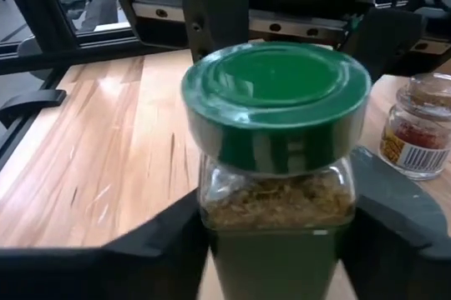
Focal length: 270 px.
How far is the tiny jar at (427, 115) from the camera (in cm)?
16.2
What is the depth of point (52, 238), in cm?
16.1
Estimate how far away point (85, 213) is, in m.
0.17
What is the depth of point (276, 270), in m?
0.08
